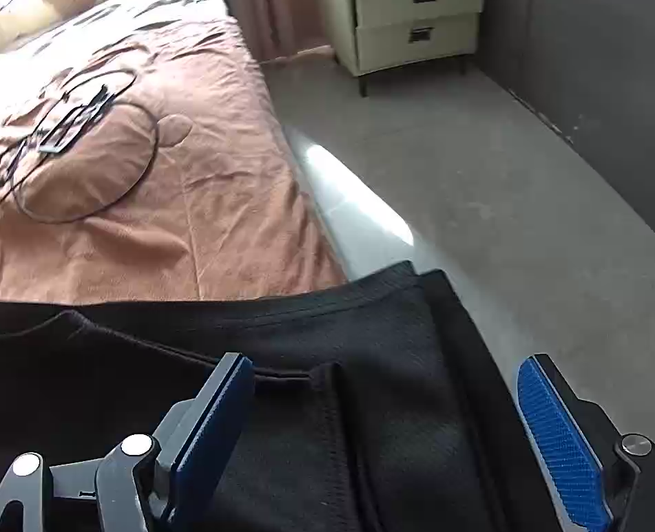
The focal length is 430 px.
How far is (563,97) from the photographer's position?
1017 millimetres

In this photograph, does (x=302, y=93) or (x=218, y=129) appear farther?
(x=302, y=93)

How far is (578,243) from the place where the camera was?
2.880 feet

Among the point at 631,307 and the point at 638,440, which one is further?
the point at 631,307

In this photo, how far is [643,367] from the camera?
67.9 centimetres

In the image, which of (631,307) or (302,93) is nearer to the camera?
(631,307)

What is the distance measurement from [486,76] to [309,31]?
0.672 metres

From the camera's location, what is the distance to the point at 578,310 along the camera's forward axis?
0.781 meters

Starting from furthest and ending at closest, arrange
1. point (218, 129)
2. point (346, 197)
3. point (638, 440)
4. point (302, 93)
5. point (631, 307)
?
1. point (302, 93)
2. point (346, 197)
3. point (631, 307)
4. point (218, 129)
5. point (638, 440)

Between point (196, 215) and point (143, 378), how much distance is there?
0.542 feet

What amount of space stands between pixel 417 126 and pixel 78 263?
107.1 centimetres

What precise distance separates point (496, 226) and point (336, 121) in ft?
1.965

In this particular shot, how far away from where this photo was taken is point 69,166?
1.215 ft

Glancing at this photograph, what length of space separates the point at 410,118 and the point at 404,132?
0.245 ft

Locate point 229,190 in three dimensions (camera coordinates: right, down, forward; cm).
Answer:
(-8.6, -6.4, 35.7)

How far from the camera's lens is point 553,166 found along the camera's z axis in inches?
40.90

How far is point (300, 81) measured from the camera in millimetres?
1428

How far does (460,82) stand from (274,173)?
1223 mm

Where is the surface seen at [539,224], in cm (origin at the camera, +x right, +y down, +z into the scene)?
(50.5, -9.9, 92.5)

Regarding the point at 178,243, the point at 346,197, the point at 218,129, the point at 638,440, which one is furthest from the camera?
the point at 346,197

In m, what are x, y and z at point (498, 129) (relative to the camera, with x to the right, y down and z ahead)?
(0.504, -0.409, 1.151)

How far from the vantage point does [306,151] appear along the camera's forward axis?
116.9 centimetres

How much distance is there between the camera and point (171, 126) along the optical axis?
0.410m
